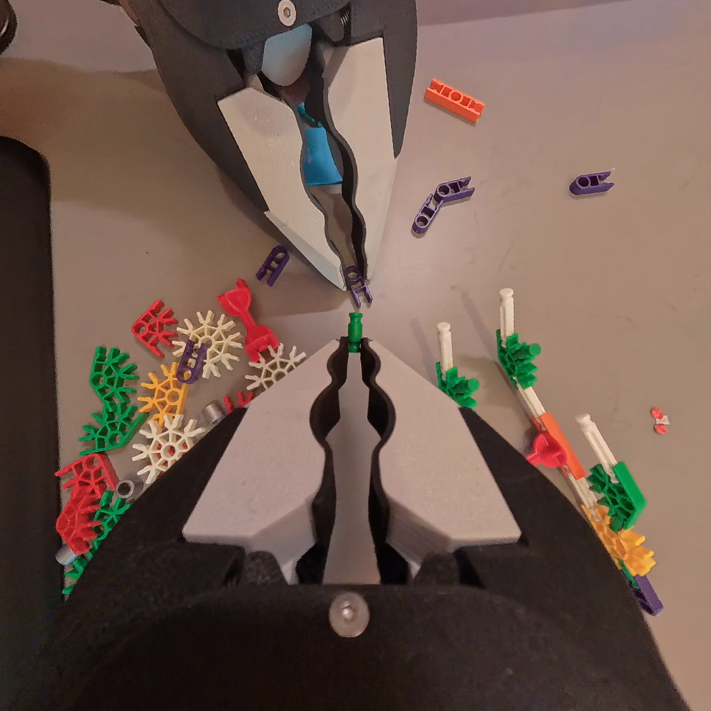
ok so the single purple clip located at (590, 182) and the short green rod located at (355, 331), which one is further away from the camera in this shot the single purple clip
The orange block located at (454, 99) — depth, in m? 0.235 m
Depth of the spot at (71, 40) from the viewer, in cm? 23.5 cm
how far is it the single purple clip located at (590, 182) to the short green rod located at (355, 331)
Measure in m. 0.193 m
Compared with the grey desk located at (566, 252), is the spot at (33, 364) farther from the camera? no
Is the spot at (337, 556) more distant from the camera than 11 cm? yes
